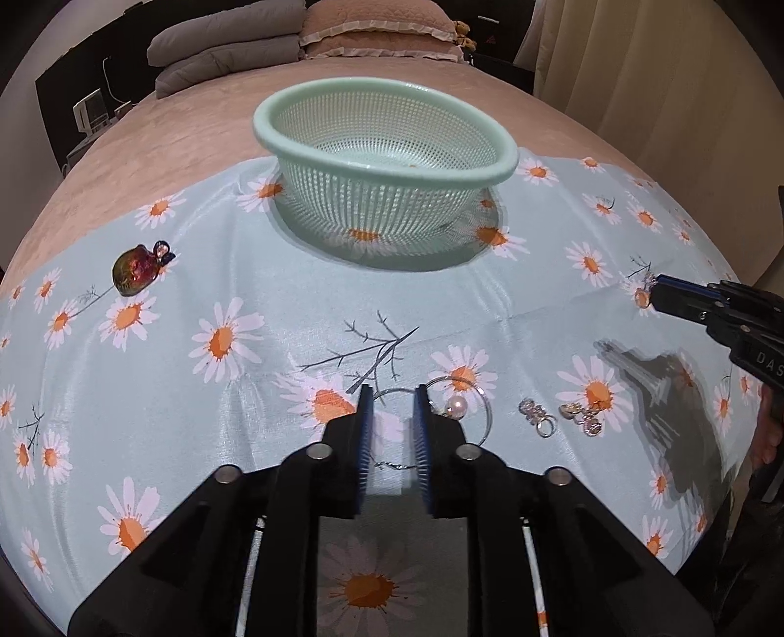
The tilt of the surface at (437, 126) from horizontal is 80 degrees.
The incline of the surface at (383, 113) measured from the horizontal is 80 degrees.
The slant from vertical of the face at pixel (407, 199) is 25 degrees.
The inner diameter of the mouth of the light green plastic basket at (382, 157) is 19 cm.
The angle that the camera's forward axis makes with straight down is 34 degrees.
